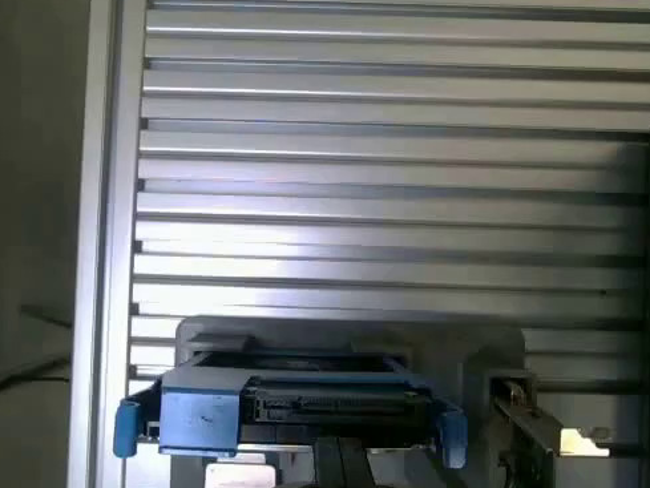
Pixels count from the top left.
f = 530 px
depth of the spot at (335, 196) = 13.4 inches.
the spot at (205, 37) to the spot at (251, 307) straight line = 7.1 inches.
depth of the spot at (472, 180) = 13.6 inches.
